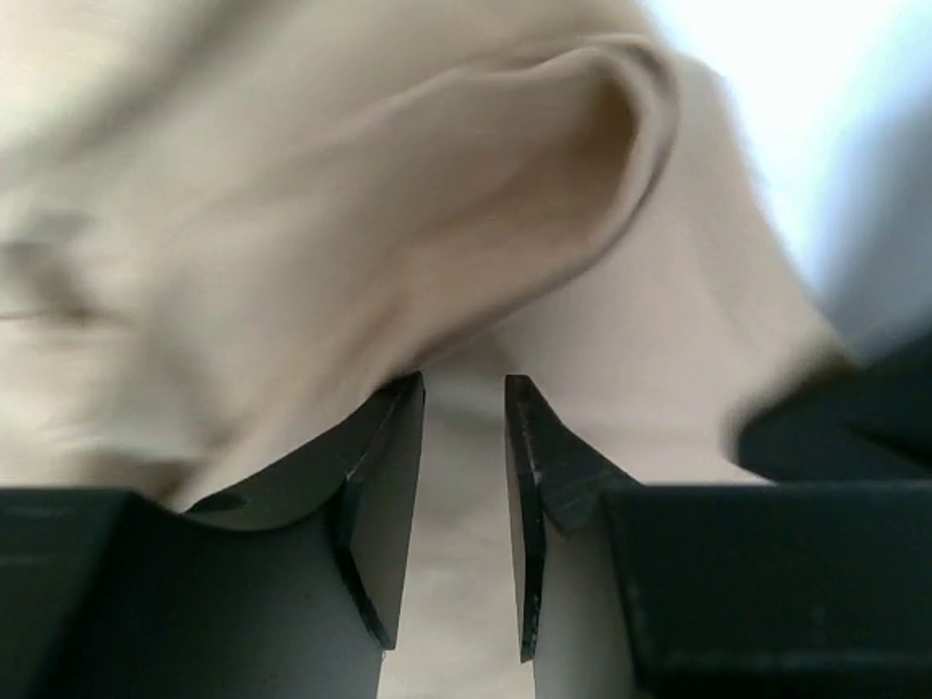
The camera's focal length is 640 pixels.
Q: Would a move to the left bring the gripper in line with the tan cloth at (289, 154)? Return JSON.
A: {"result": true}
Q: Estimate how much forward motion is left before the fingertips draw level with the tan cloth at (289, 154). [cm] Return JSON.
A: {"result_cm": 2.4}
